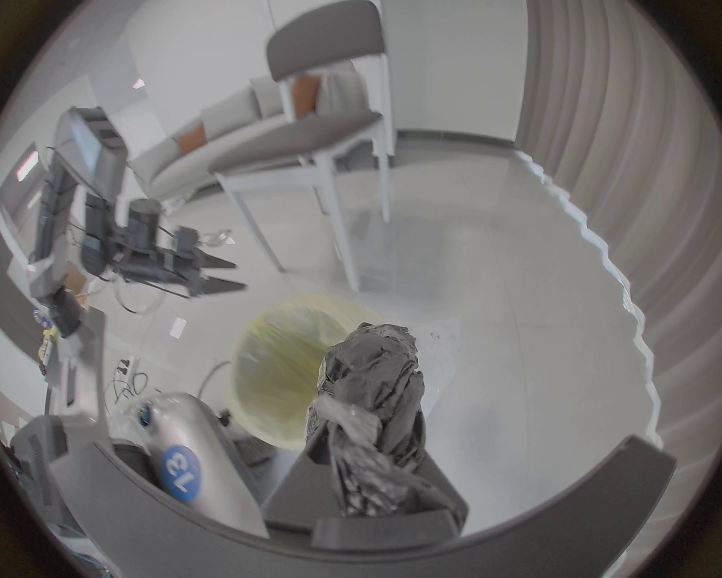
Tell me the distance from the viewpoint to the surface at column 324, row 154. 22 cm.
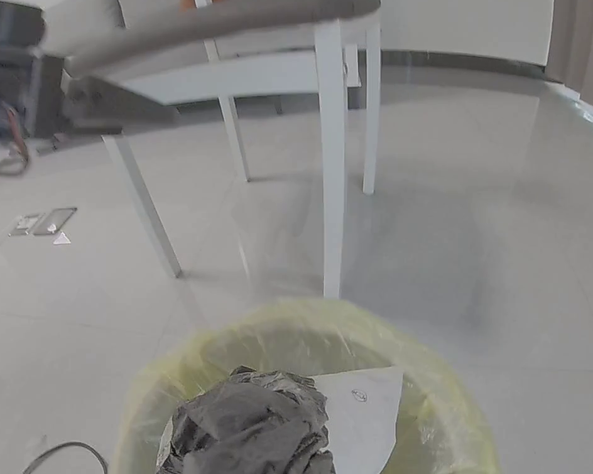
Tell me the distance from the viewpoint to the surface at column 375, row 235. 56 cm.
